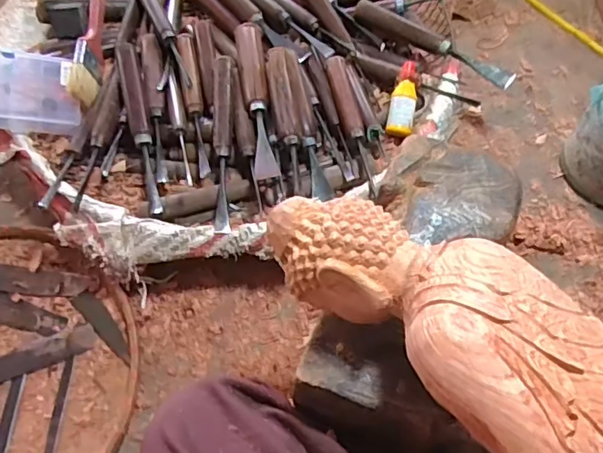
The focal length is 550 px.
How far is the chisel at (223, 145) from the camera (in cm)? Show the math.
Edges: (223, 55), (223, 234)
Physical size ≈ 17.1 cm
Apparent size = 234 − 55 = 179 px
Depth = focal length × physical size ÷ apparent size = 550 × 17.1 ÷ 179 = 52.5 cm
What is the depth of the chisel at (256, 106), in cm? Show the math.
Edges: (245, 23), (268, 179)
Physical size ≈ 15.7 cm
Apparent size = √((268 − 245)² + (179 − 23)²) = 158 px
Depth = focal length × physical size ÷ apparent size = 550 × 15.7 ÷ 158 = 54.7 cm
